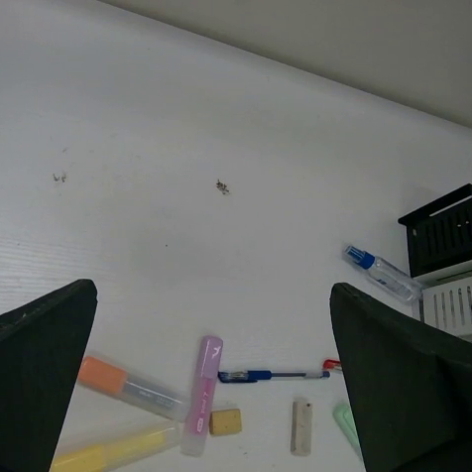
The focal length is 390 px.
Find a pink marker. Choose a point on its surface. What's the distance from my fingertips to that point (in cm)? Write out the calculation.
Where the fingertips would meet: at (210, 288), depth ≈ 14.9 cm
Pink marker: at (202, 394), depth ≈ 40.6 cm
Ahead = object depth - fingertip depth = 40.6 - 14.9 = 25.7 cm
Right of the fingertips ≈ -1.8 cm
Down from the fingertips ≈ 14.1 cm
Distance = sqrt(ahead^2 + right^2 + down^2) = sqrt(25.7^2 + (-1.8)^2 + 14.1^2) = 29.4 cm
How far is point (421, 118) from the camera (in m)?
0.760
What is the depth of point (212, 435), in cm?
39.7
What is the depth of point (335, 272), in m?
0.539
